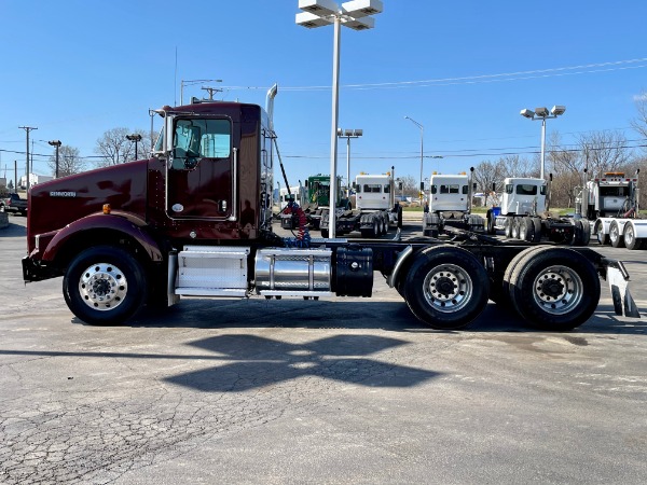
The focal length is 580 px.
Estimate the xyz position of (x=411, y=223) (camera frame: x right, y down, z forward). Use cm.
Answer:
(696, -149, 4575)

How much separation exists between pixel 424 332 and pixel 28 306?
261 inches

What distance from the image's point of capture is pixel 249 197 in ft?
27.6

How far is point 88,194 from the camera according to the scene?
8477 millimetres

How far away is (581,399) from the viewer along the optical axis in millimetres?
5320

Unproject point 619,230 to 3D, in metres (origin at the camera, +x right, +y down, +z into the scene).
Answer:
(12.47, -0.52, 24.34)

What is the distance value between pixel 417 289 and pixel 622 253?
54.9 ft

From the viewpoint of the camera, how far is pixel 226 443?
4203 millimetres

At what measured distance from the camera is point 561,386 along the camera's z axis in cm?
570

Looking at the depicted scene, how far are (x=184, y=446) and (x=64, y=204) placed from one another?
558 centimetres

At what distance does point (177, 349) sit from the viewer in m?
6.86

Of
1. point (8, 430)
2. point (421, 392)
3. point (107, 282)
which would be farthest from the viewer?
point (107, 282)

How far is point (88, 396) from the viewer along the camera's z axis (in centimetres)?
518

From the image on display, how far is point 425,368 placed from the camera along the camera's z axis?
625 cm

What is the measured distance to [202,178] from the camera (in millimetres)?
8375

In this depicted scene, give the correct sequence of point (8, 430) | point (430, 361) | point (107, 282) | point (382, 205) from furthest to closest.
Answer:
1. point (382, 205)
2. point (107, 282)
3. point (430, 361)
4. point (8, 430)

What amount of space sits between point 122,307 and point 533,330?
19.2 ft

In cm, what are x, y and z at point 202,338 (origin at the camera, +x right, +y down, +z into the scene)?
(-156, 124, 743)

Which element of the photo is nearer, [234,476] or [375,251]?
[234,476]

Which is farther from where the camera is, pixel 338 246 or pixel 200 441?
pixel 338 246

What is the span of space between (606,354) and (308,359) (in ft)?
11.9

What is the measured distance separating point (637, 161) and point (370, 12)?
6056 centimetres

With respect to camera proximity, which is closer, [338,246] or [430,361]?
[430,361]
